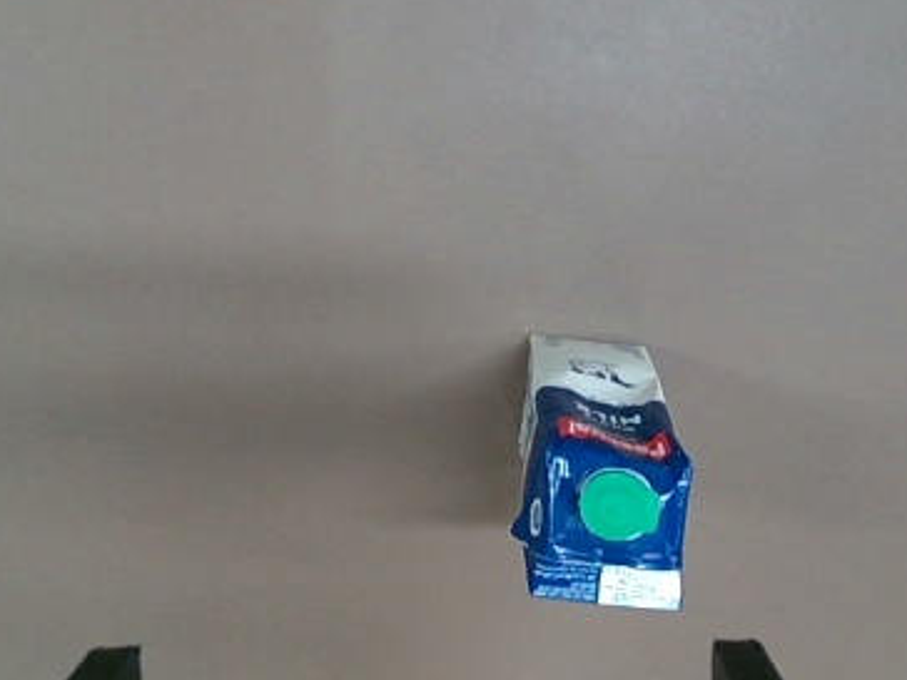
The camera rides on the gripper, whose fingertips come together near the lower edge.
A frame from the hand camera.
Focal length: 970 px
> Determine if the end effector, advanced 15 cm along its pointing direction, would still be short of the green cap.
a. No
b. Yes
b. Yes
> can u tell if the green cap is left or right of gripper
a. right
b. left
a. right
